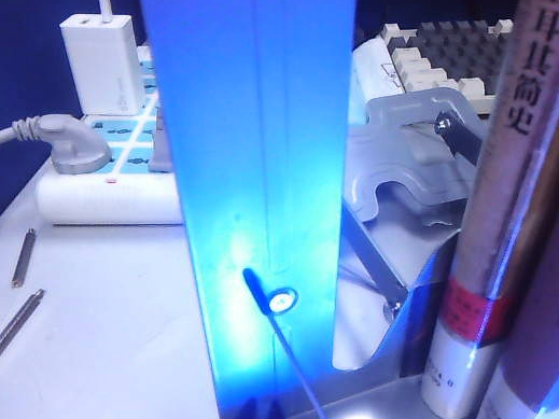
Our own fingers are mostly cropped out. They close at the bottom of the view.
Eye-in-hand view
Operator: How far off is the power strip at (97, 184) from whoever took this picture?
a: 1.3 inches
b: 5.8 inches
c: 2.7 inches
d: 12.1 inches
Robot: d
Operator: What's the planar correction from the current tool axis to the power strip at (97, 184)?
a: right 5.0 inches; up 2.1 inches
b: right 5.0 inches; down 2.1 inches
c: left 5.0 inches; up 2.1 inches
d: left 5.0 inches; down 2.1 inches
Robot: d
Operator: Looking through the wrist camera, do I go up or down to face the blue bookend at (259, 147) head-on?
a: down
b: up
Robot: b
